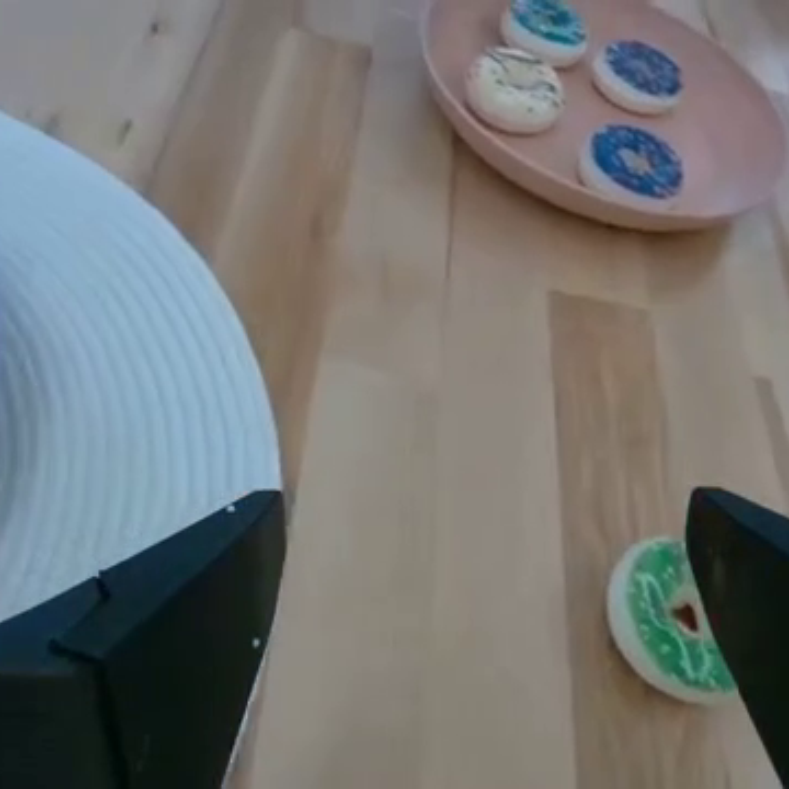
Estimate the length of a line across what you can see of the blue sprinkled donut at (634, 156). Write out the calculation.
True span ≈ 4.7 cm
Edge pixels: (592, 133), (681, 186)
Apparent span = √((681 - 592)² + (186 - 133)²) = 104 px
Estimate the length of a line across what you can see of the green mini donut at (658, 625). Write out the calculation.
True span ≈ 4.5 cm
Edge pixels: (633, 547), (688, 702)
Apparent span = √((688 - 633)² + (702 - 547)²) = 164 px
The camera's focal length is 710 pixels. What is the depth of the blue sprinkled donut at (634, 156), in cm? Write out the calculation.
Distance from the camera = focal length × true span / apparent span = 710 × 4.7 / 104 = 32.1 cm
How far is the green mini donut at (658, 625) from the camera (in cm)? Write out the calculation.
Distance from the camera = focal length × true span / apparent span = 710 × 4.5 / 164 = 19.5 cm
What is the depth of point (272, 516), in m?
0.10
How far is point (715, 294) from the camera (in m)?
0.32
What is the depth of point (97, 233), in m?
0.25
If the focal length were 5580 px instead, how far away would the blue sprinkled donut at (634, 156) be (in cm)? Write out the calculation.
Distance from the camera = focal length × true span / apparent span = 5580 × 4.7 / 104 = 252.2 cm
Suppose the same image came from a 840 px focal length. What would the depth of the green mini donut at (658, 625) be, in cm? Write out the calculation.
Distance from the camera = focal length × true span / apparent span = 840 × 4.5 / 164 = 23.0 cm
